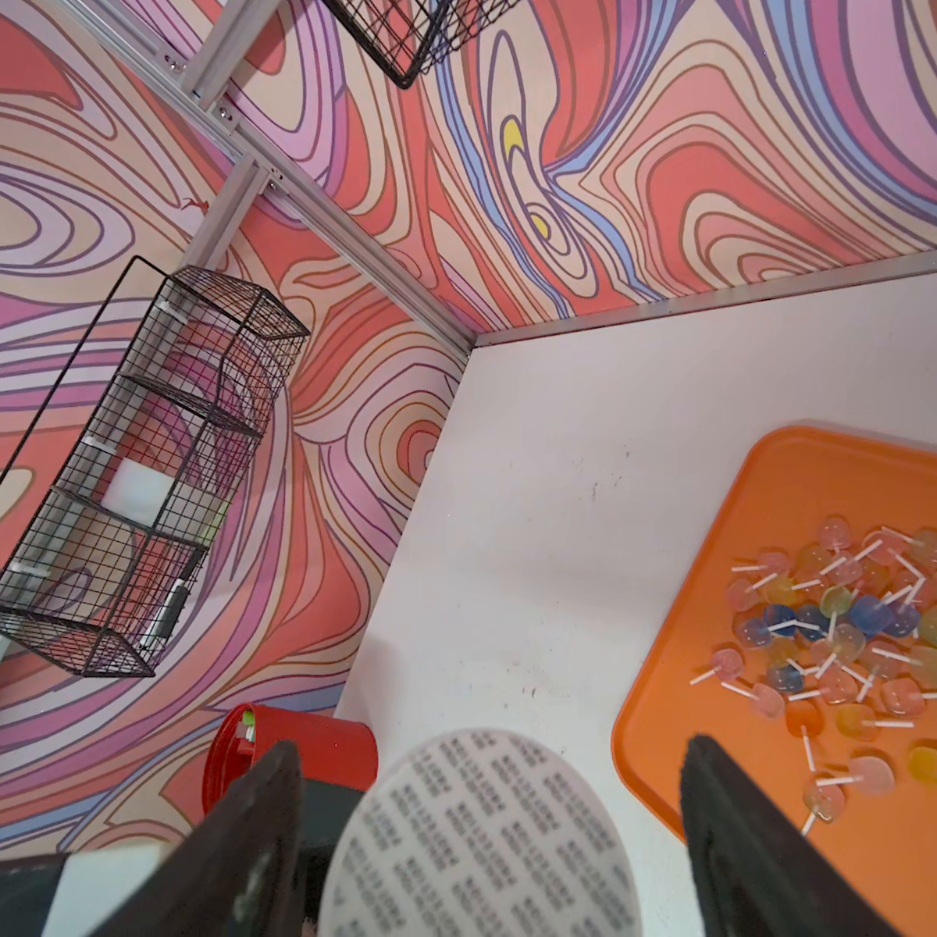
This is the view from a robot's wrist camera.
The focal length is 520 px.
How much higher or lower than the tool line is the orange tray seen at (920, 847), as seen by the wrist camera? Don't use digits. Twenty-three centimetres down.
The orange tray left of the gripper? No.
Teleop check — nudging the hand 5 centimetres forward, would it still be short of the orange tray? Yes.
